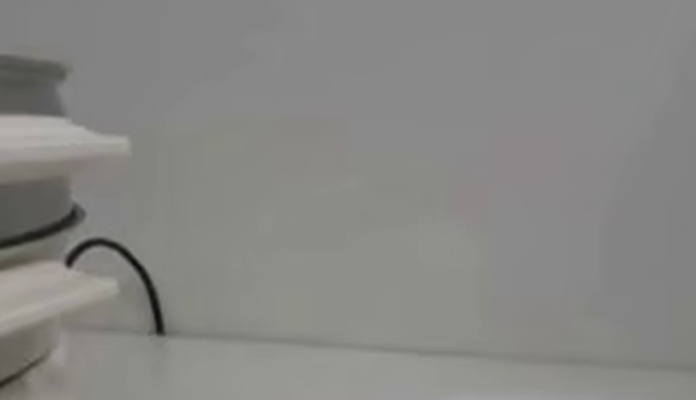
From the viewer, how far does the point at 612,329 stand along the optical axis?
1.953 feet

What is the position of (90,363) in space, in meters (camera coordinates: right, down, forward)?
(-0.201, 0.132, 0.625)

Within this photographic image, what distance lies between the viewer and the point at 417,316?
635 mm

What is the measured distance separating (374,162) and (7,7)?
32.7 centimetres

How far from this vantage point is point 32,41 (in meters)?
0.69

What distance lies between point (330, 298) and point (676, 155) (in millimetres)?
318

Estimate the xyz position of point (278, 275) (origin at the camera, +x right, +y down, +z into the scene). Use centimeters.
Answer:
(-5.8, 6.7, 66.0)

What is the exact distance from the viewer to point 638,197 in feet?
1.89

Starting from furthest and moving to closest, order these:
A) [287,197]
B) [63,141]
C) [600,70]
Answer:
1. [287,197]
2. [600,70]
3. [63,141]

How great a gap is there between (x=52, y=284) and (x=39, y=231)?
0.04 meters

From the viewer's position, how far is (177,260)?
2.232 feet

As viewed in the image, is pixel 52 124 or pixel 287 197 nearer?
pixel 52 124

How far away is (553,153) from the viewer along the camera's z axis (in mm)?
587

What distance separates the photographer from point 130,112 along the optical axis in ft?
2.20

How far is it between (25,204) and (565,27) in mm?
402

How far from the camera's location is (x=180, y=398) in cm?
55.0

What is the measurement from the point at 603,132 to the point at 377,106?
0.607ft

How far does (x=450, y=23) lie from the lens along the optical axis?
1.944 ft

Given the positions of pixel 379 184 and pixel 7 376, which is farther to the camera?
pixel 379 184

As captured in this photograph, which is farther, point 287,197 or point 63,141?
point 287,197

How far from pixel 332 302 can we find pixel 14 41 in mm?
340

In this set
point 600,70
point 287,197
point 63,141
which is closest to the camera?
point 63,141

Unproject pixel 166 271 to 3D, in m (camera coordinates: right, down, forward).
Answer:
(-0.155, 0.065, 0.685)
